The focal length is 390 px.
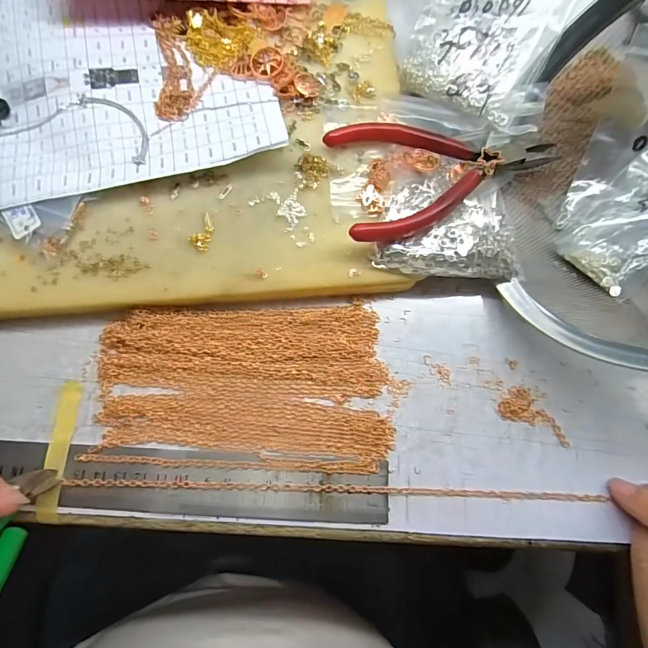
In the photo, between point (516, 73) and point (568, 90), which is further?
point (568, 90)

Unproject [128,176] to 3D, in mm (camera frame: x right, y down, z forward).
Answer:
(-105, -79, 207)

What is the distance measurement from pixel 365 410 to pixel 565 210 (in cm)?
16.3

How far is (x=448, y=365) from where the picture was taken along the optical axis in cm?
20.7

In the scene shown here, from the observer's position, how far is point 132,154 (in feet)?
0.70

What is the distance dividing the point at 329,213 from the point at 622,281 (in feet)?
0.52

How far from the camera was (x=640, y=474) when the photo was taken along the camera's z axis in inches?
7.56

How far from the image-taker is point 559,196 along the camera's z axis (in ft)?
0.74

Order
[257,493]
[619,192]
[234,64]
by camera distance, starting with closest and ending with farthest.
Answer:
[257,493]
[619,192]
[234,64]

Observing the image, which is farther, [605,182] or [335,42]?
[335,42]

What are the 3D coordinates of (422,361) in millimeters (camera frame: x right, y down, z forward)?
(53, 20, 208)

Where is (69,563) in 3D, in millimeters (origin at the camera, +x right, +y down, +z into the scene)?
(-186, 175, 282)

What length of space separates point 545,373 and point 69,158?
0.924 feet

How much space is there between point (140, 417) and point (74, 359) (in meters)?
0.05

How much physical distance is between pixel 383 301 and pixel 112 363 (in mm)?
149

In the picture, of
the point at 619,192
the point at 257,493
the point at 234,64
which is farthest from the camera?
the point at 234,64

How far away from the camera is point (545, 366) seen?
0.677ft

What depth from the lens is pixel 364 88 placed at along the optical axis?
231mm

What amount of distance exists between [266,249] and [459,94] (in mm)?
140

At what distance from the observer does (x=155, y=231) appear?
206 millimetres

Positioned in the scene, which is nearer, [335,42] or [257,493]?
[257,493]

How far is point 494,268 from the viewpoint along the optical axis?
200mm

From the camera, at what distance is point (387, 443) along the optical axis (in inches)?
7.69
